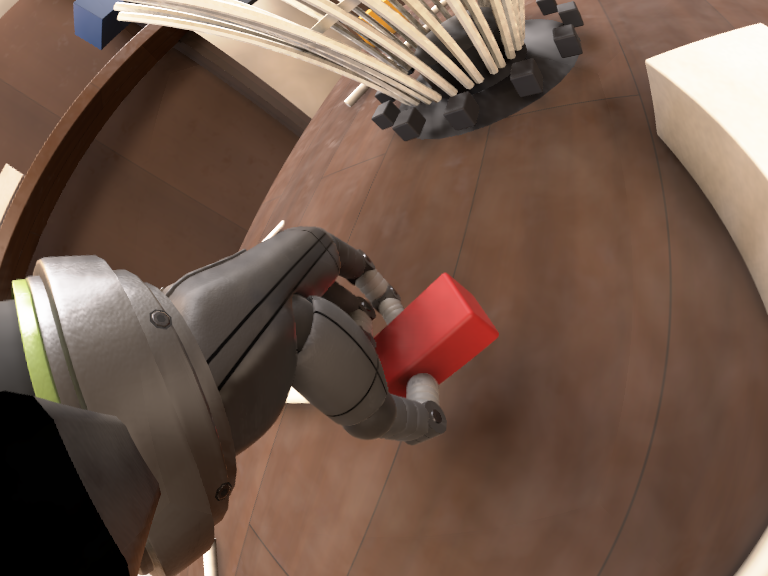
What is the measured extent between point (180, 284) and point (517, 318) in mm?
165

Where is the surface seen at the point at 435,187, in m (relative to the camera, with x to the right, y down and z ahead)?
(0.045, -0.088, 0.267)

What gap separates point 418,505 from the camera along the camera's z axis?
15.6cm

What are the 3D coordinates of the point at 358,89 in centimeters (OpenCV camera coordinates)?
(-4.8, -37.4, 51.5)

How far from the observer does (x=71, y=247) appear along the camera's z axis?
0.712m

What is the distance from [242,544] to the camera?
23.7 centimetres

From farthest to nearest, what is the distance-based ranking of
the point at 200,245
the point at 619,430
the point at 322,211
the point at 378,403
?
the point at 200,245
the point at 322,211
the point at 619,430
the point at 378,403

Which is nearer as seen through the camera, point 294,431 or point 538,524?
point 538,524

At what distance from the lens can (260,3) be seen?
4.742 feet

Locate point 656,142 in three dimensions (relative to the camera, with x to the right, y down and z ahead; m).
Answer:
(0.179, -0.096, 0.138)

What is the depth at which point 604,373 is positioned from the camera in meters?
0.124

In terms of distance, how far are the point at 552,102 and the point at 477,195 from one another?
11.5 cm

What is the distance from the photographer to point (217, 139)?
1.074 m

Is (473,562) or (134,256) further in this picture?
(134,256)

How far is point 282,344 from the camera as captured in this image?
0.214ft

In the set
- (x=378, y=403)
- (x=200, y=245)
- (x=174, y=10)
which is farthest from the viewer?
(x=200, y=245)

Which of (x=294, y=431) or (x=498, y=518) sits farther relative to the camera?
(x=294, y=431)

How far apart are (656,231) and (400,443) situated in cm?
19.9

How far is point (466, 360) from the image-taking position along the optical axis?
13.3cm

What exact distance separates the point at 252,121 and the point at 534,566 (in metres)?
1.519

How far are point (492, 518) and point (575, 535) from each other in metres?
0.045

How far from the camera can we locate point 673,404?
9.4 cm

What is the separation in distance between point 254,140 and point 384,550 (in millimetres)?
1426
